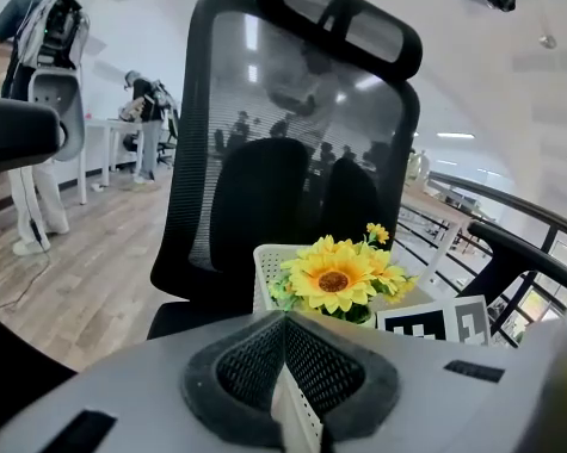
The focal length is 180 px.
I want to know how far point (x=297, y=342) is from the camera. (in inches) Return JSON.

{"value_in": 3.6}

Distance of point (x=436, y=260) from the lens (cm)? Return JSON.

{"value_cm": 110.6}

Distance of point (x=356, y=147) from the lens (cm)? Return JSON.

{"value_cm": 32.5}

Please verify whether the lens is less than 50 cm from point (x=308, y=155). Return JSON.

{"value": true}

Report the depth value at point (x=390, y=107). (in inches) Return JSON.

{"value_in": 12.5}

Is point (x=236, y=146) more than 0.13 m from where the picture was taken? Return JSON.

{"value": true}

